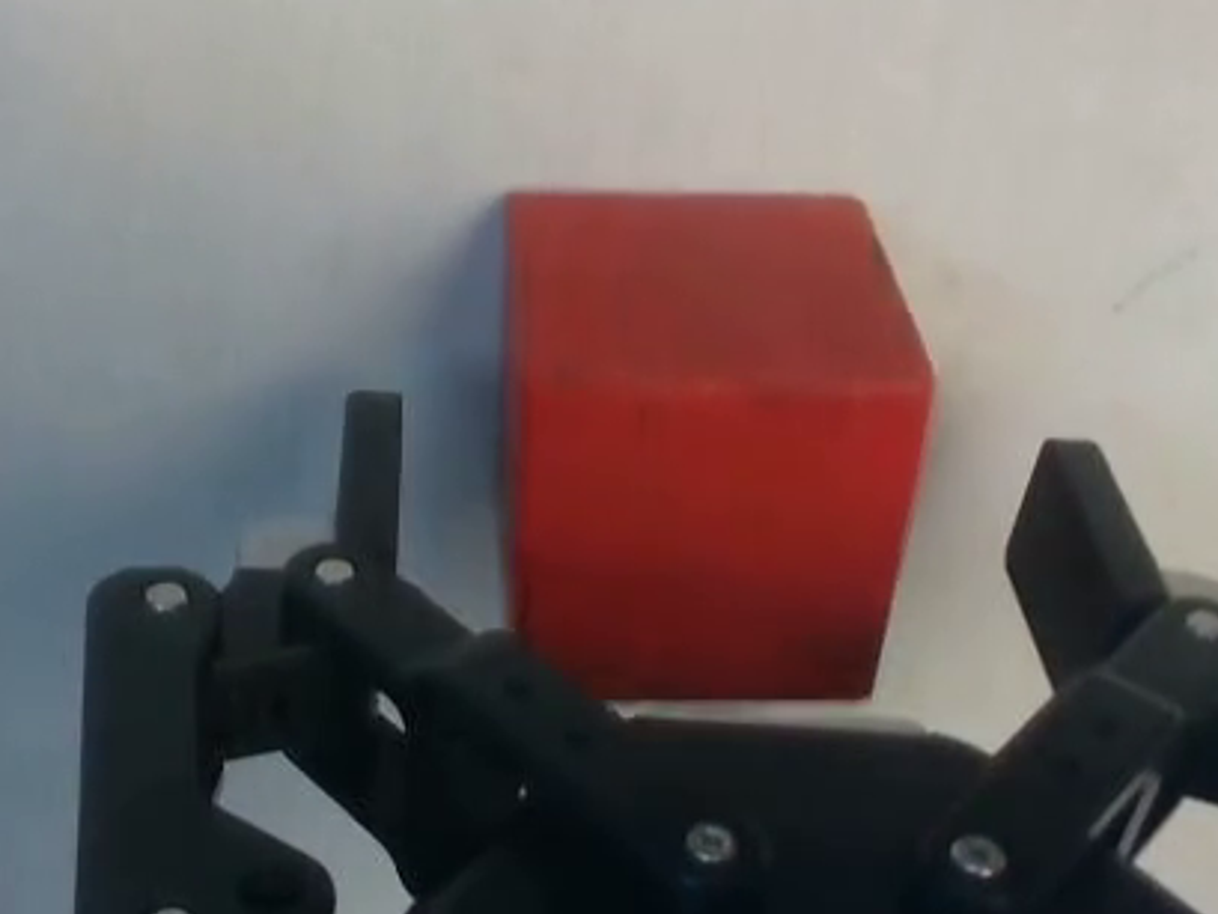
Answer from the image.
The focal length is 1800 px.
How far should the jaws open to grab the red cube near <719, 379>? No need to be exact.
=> The red cube near <719, 379> measures 49 millimetres across.
